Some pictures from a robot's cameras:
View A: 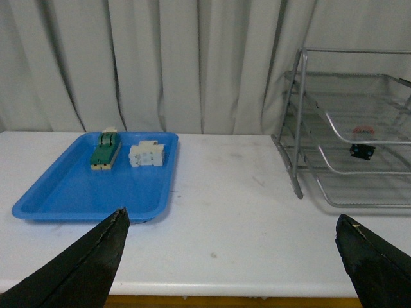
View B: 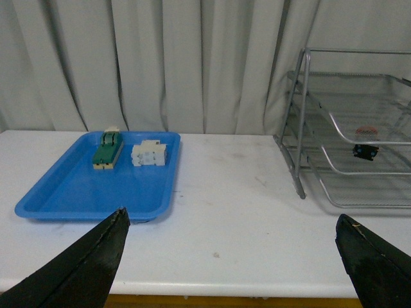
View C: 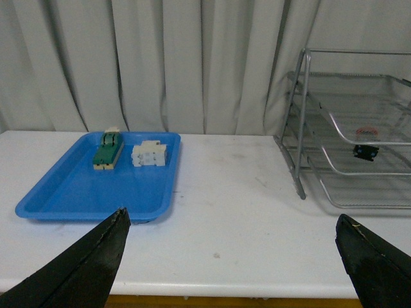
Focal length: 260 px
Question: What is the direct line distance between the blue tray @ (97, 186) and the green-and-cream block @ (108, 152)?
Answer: 10 centimetres

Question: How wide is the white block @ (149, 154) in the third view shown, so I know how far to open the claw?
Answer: 8 centimetres

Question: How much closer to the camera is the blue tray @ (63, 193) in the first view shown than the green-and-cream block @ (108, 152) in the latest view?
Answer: 8 centimetres

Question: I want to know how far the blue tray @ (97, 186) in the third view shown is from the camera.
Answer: 55 centimetres

